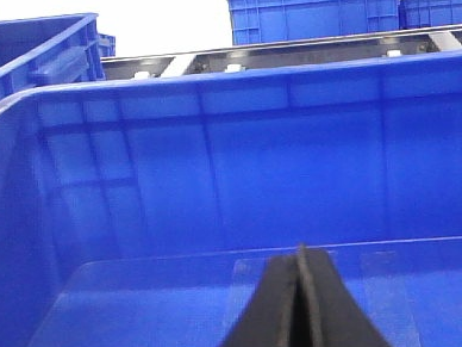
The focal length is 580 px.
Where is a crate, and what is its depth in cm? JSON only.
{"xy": [353, 10], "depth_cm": 147.6}
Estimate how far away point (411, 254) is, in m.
0.476
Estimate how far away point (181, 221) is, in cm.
49.4
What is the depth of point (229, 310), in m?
0.440
